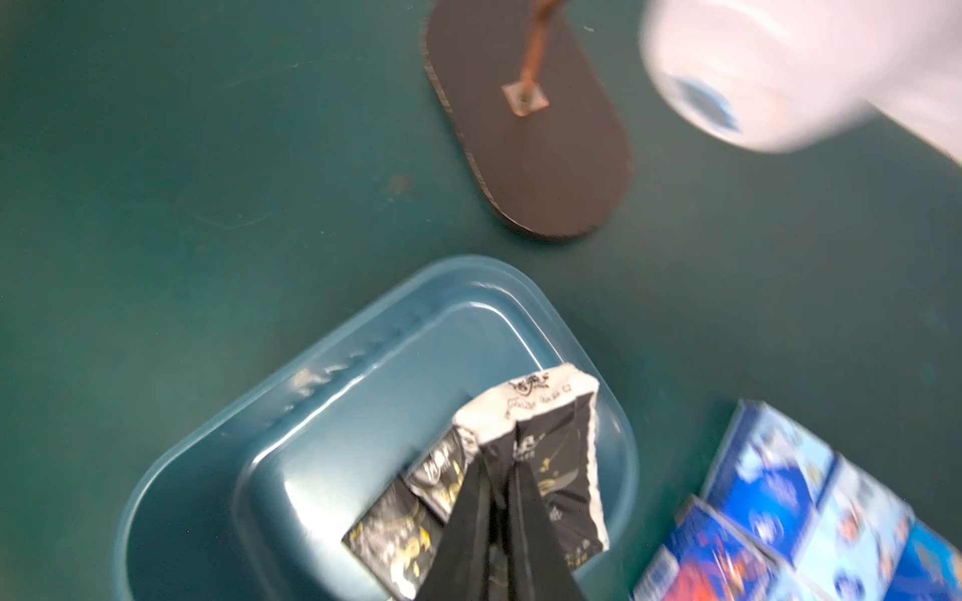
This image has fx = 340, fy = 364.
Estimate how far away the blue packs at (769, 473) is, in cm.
22.3
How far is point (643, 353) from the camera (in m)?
0.26
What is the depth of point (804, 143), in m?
0.30
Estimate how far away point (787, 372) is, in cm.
26.4
